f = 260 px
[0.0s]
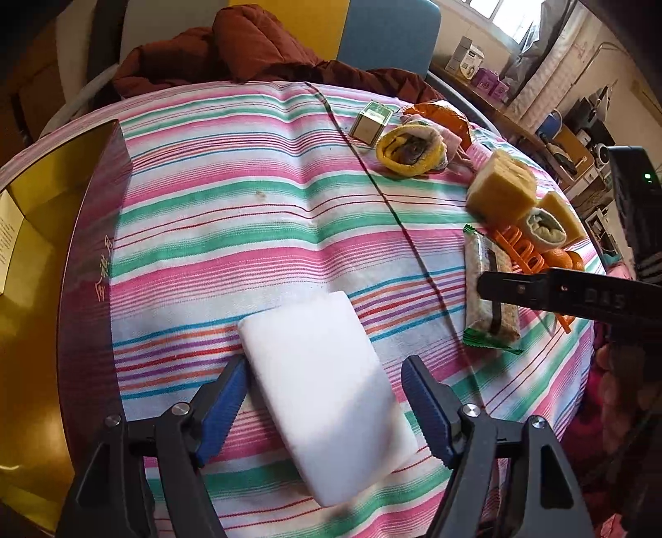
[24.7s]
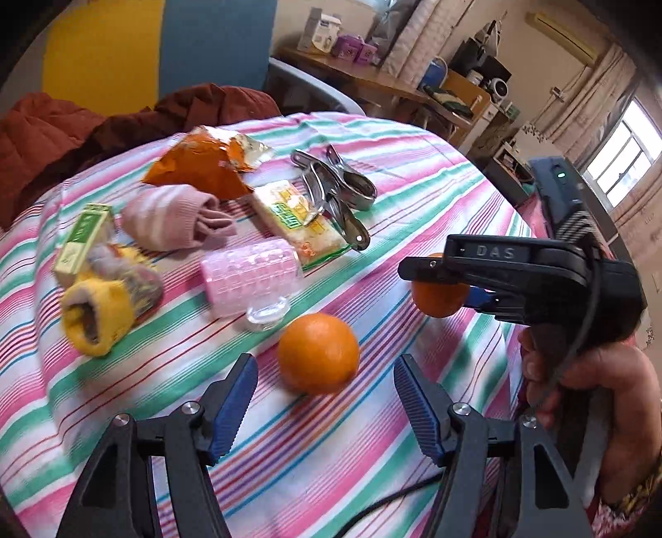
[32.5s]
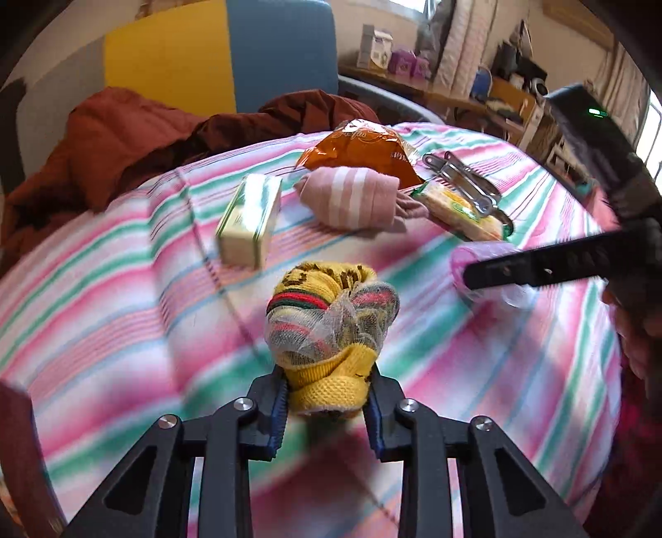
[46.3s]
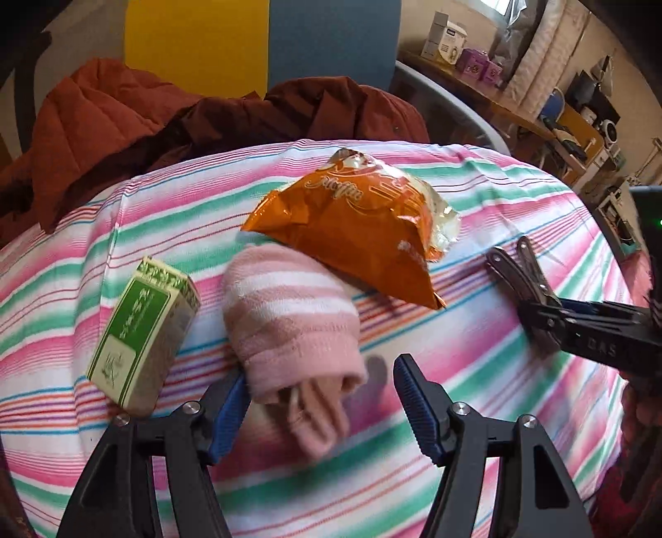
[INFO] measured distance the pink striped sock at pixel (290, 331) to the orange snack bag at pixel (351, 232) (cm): 5.7
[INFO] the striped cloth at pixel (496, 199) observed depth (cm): 20.6
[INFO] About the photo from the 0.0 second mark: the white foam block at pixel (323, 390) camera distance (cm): 10.3
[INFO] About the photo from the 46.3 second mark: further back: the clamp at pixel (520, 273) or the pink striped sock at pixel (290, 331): clamp
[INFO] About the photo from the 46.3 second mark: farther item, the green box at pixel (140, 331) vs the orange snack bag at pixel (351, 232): orange snack bag
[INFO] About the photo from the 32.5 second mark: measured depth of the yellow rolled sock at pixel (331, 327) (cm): 9.2
